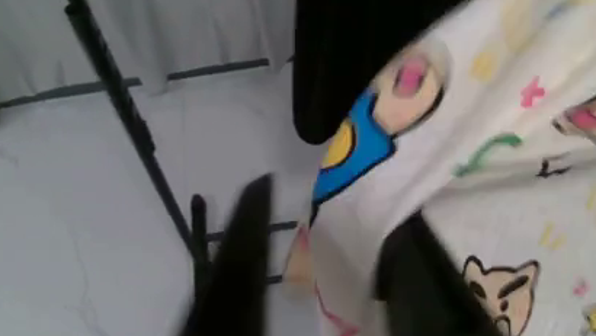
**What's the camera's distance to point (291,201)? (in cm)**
Approx. 126.5 cm.

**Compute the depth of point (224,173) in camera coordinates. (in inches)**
Approx. 53.3 in.

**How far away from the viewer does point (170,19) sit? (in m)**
Approx. 1.431 m.

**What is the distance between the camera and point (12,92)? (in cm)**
Approx. 150.1 cm.

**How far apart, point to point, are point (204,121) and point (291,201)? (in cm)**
Approx. 41.2 cm.

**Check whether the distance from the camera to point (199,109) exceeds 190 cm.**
No.

